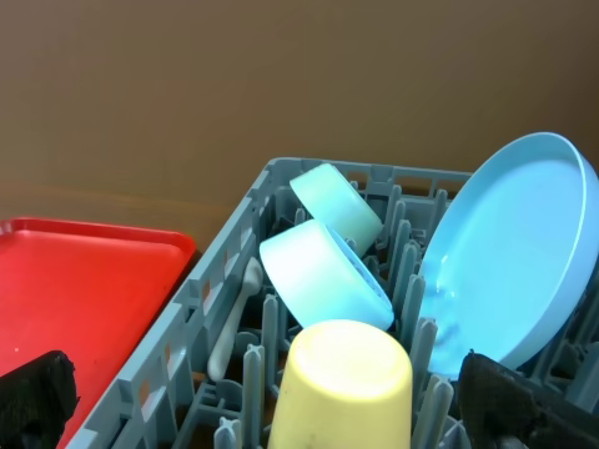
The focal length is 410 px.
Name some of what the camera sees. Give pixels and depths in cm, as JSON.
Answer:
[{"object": "white spoon", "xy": [230, 327], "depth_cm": 33.8}]

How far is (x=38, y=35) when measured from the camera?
0.58m

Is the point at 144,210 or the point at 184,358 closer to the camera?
the point at 184,358

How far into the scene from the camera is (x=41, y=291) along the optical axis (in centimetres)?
41.1

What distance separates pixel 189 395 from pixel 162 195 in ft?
1.48

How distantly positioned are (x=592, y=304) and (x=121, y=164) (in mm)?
645

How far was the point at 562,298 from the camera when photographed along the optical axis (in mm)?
213

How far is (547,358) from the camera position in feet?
1.11

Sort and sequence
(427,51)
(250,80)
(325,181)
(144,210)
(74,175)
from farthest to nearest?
(74,175) → (144,210) → (250,80) → (427,51) → (325,181)

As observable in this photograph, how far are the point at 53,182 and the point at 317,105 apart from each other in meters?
0.49

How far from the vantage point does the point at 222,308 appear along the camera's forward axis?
33.3 centimetres

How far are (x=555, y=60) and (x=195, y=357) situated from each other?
540 mm

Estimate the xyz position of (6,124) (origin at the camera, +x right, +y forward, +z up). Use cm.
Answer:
(-50.6, 65.3, 17.4)

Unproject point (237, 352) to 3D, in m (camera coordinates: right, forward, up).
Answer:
(-0.053, 0.338, -0.108)

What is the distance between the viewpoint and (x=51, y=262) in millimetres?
462

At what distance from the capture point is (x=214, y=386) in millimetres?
302

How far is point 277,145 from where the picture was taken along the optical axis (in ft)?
1.98

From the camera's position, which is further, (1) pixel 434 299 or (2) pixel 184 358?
(1) pixel 434 299
